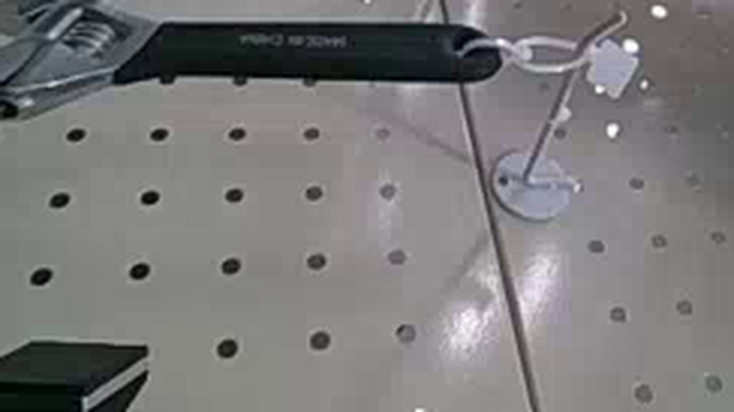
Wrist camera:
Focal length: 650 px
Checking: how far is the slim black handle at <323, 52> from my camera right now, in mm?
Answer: 181 millimetres
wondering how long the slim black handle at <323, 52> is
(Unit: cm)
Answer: 9.9 centimetres
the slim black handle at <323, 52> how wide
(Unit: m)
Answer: 0.015 metres
